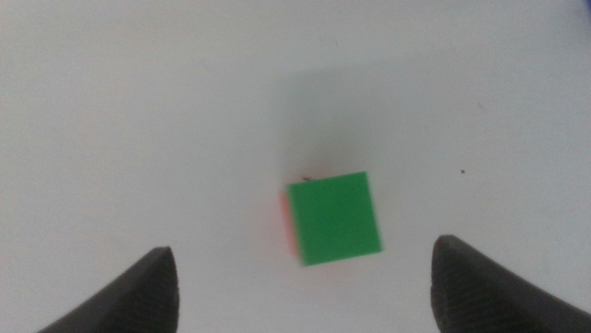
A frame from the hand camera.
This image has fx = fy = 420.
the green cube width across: 5 centimetres.
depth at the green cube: 23 centimetres.
